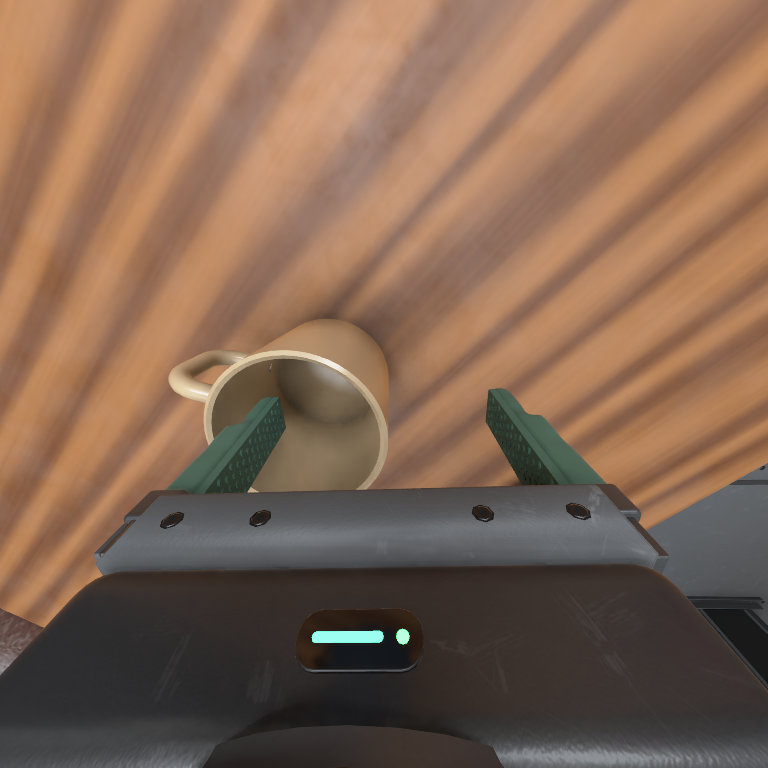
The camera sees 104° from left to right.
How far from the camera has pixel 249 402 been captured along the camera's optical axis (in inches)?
7.62

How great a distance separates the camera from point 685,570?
0.591 meters

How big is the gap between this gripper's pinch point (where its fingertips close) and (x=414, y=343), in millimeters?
85

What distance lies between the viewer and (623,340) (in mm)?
225

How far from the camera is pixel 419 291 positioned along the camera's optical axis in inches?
8.54

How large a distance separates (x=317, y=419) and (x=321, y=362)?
12.6 centimetres

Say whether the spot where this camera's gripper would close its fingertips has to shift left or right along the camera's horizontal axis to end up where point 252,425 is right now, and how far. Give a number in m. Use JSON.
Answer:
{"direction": "left", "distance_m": 0.059}

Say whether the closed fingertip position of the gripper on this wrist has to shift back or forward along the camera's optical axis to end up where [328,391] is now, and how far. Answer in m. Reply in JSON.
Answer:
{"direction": "forward", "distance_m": 0.080}

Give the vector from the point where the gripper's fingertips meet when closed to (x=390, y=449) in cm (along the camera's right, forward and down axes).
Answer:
(0.6, 10.7, 4.6)

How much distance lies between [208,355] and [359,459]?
11.9cm

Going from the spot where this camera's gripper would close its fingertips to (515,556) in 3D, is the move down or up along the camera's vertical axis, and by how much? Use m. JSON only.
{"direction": "down", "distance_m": 0.019}

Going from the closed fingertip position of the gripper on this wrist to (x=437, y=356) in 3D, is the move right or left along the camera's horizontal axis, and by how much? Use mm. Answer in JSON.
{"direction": "right", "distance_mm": 42}

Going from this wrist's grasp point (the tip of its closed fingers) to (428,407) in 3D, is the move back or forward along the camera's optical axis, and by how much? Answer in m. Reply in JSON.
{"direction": "forward", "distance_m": 0.089}

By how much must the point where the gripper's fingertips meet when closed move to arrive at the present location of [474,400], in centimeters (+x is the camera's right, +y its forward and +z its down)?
(7.5, 8.5, 0.0)

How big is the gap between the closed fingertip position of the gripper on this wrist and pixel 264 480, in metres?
0.085

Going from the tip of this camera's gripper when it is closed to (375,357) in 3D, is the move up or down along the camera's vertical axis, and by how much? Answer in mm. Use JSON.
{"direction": "up", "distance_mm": 31}

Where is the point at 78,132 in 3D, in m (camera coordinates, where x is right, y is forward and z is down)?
(-0.192, 0.188, -0.158)

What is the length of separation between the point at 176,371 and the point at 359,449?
0.118m

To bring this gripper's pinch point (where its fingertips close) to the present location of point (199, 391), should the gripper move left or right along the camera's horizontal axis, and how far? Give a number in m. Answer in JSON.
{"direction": "left", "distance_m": 0.099}

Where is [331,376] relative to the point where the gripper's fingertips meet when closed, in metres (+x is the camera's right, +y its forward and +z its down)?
(-0.042, 0.075, -0.020)
